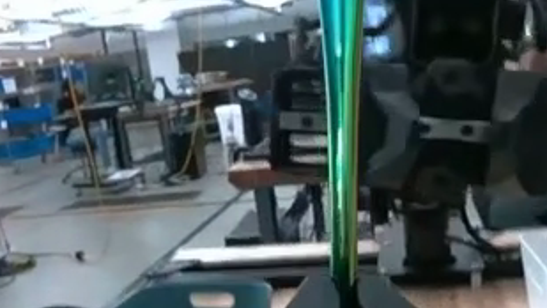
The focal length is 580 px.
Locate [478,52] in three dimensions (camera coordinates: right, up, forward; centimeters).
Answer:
(10.7, 5.3, 30.0)

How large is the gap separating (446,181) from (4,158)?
6308mm

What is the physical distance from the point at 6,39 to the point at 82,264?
257.9 cm

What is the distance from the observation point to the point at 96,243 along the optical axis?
435.6 cm

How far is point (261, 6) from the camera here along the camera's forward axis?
530.4 centimetres

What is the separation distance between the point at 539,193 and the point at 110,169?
596.4 cm

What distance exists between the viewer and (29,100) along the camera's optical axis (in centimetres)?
575.3

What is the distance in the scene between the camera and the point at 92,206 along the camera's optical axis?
17.360 feet

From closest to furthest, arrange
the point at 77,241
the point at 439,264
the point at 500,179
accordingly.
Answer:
the point at 500,179
the point at 439,264
the point at 77,241

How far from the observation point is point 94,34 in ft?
18.110

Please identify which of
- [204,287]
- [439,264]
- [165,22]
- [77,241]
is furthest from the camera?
[165,22]

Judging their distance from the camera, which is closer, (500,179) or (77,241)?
(500,179)

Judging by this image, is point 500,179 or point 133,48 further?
point 133,48

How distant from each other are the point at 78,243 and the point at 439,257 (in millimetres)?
4138

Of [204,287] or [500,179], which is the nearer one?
[500,179]

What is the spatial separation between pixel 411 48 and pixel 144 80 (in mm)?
5487

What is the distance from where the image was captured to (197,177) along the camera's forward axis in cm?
579.2

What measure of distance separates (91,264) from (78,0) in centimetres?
264.3

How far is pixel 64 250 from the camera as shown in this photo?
425.2 cm

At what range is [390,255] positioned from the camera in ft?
2.440

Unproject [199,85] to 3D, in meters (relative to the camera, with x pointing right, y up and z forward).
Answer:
(-0.686, 0.625, 5.463)

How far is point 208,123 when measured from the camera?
19.076 ft

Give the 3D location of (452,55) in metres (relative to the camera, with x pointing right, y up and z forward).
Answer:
(0.094, 0.051, 0.302)
